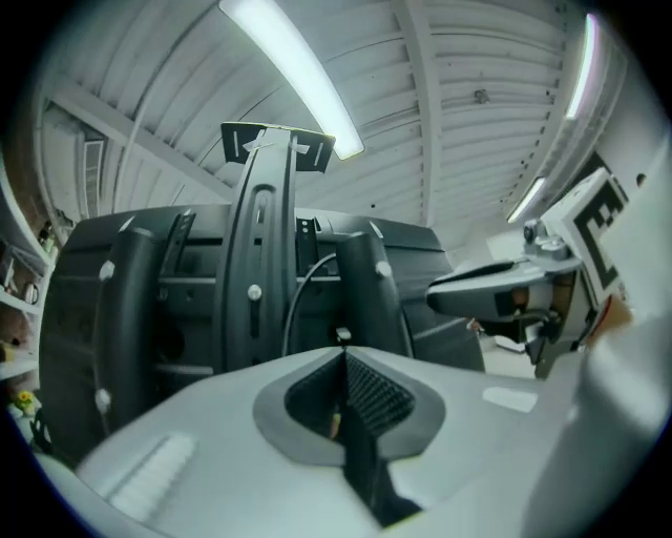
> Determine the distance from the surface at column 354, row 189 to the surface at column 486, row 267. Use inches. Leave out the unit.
73.3
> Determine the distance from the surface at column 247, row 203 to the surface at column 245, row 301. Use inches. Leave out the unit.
4.5
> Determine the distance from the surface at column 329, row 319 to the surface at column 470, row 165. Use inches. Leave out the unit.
95.4
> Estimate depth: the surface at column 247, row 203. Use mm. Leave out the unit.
161
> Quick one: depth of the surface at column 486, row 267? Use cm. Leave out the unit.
12.1
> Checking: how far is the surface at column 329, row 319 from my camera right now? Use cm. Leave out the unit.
14.7
